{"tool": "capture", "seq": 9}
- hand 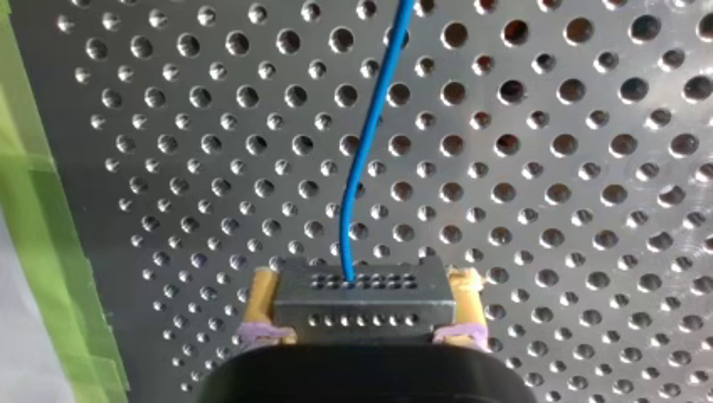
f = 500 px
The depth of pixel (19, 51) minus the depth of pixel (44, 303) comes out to -71 mm.
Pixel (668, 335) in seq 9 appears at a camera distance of 216 mm.
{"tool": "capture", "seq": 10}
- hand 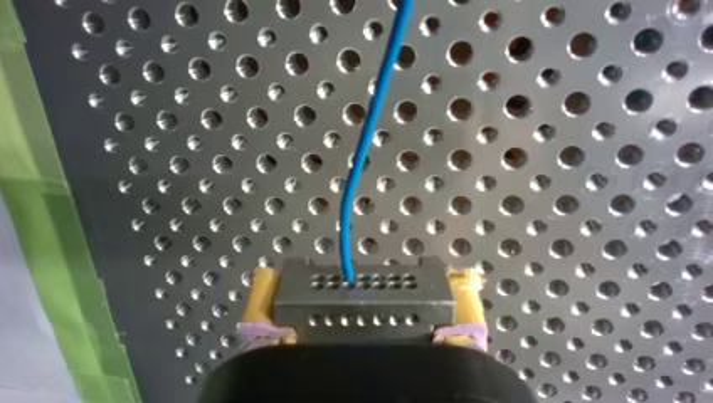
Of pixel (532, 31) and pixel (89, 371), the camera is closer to pixel (532, 31).
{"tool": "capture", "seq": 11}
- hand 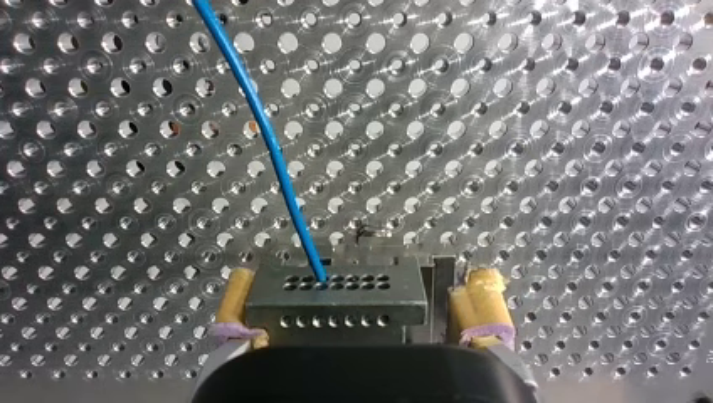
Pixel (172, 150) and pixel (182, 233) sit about 48 mm from each other.
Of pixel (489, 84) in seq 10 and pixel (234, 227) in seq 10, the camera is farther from pixel (234, 227) in seq 10.
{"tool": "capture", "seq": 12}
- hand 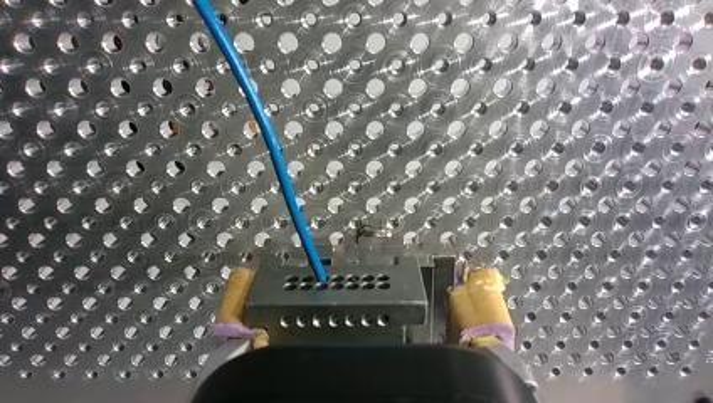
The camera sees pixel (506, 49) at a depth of 245 mm.
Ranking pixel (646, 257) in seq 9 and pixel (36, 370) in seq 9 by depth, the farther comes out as pixel (36, 370) in seq 9.
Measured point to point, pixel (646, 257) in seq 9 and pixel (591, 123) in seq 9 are 62 mm apart.
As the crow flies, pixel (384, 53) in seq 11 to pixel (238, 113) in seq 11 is 79 mm.
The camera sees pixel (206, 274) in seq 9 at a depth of 247 mm.
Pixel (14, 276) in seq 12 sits 287 mm from the camera.
